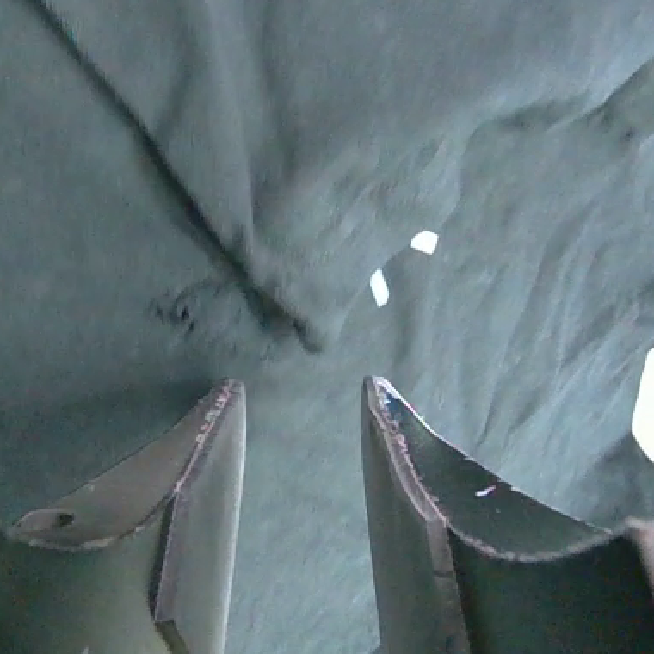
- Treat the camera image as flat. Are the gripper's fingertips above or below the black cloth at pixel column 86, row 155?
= below
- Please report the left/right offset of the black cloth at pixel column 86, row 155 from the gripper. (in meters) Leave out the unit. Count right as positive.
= -0.04
